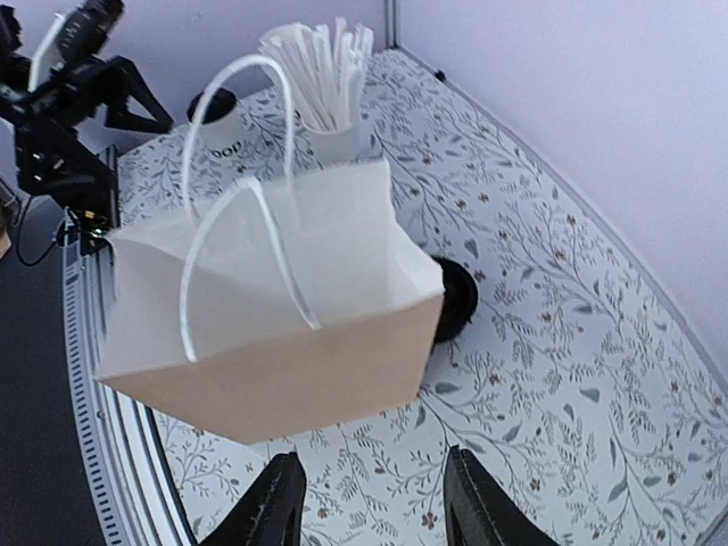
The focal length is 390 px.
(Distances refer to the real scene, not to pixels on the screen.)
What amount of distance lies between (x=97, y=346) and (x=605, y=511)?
722mm

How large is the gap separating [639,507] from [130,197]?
94.4 centimetres

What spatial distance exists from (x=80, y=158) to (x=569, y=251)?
58.7 centimetres

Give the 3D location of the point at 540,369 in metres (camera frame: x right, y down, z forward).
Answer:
(0.216, 0.122, 0.435)

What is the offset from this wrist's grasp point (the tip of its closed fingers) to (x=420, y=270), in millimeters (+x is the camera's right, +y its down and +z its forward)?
(30, -52, 130)

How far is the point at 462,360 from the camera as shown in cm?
45.0

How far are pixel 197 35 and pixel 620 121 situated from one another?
2.593 feet

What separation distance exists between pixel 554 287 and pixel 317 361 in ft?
1.271

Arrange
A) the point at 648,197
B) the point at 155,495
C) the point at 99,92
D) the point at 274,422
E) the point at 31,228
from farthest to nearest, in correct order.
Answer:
the point at 31,228 > the point at 648,197 > the point at 155,495 > the point at 274,422 > the point at 99,92

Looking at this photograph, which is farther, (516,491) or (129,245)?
(516,491)

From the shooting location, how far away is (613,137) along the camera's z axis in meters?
0.466

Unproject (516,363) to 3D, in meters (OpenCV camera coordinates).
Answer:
(0.185, 0.114, 0.442)

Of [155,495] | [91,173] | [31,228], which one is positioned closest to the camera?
[91,173]

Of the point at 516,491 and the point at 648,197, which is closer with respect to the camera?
the point at 516,491

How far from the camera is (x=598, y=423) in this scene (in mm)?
391

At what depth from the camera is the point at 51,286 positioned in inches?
21.39

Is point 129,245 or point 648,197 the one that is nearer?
point 129,245

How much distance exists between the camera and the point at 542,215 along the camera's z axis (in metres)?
0.554

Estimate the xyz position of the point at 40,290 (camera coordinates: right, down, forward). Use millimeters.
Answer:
(-600, 37, 540)

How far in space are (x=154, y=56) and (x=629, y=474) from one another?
106.4cm

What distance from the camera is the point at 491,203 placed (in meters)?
0.571

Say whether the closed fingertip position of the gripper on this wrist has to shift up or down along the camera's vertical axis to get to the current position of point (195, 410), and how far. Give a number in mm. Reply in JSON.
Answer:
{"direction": "down", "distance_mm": 49}

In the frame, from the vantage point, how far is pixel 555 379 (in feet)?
1.400

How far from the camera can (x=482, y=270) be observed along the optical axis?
512mm

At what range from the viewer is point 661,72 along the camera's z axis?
1.124ft

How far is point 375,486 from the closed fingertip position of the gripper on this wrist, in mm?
341

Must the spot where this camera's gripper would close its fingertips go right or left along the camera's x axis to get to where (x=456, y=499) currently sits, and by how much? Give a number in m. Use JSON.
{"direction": "right", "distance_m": 0.020}
